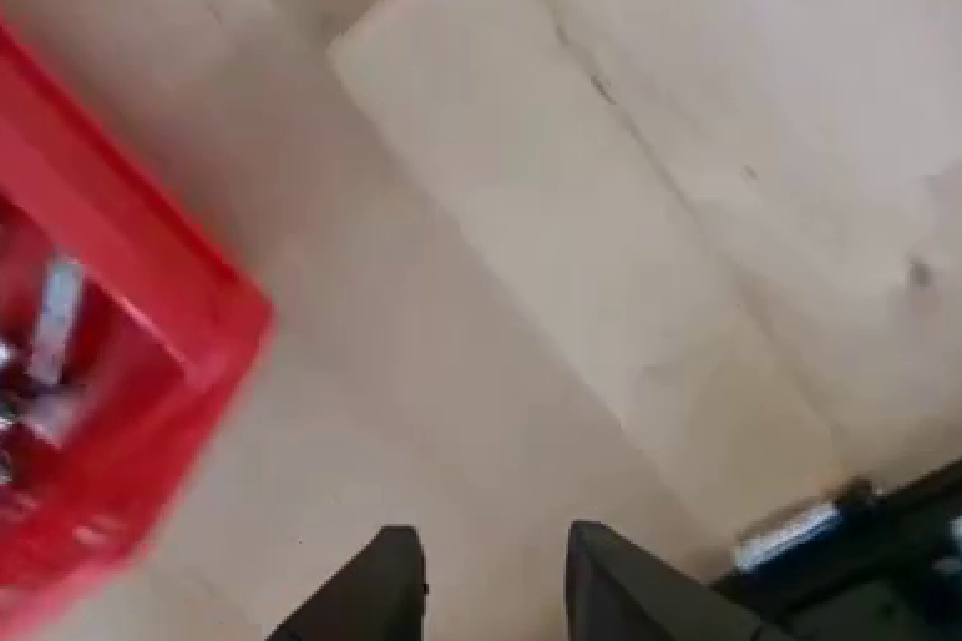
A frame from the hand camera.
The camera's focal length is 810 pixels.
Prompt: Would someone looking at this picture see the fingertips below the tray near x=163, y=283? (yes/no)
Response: Yes.

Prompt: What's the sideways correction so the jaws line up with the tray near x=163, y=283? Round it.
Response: 6 cm left to line up with the tray near x=163, y=283.

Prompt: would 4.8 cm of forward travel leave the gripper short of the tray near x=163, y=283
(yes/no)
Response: yes

